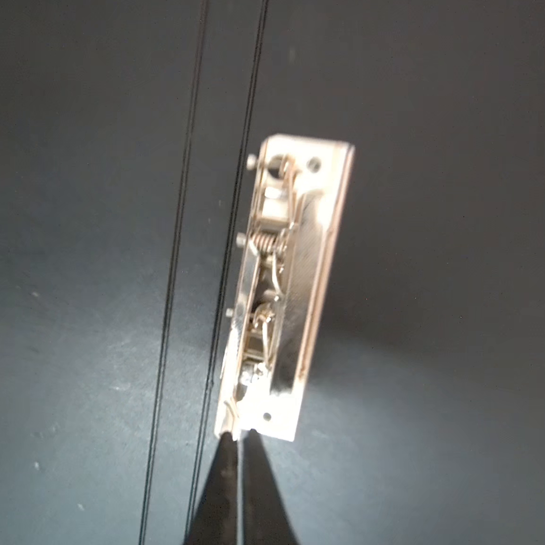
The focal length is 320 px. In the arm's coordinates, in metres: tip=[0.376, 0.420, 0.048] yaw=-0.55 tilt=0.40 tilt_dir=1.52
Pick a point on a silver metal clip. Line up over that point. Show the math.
Silver metal clip: pixel (286, 242)
Spot straight below the gripper: (245, 407)
Error right in the picture ≈ 0.014 m
Error up in the picture ≈ 0.056 m
Picture right, in the arm's axes = (cos(yaw), sin(yaw)) = (cos(-0.55), sin(-0.55)) = (0.853, -0.523)
Picture up, in the arm's axes = (-sin(yaw), cos(yaw)) = (0.523, 0.853)
Move = error right × picture right + error up × picture up = 0.014 × (0.853, -0.523) + 0.056 × (0.523, 0.853) = (0.041, 0.040) m
New position = tip + move = (0.376, 0.420) + (0.041, 0.040) = (0.417, 0.460) m
Length of the move = √(0.041² + 0.040²) = 0.057 m
Lined up before the move (within 0.02 m)? 0.057 ≥ 0.02, so no
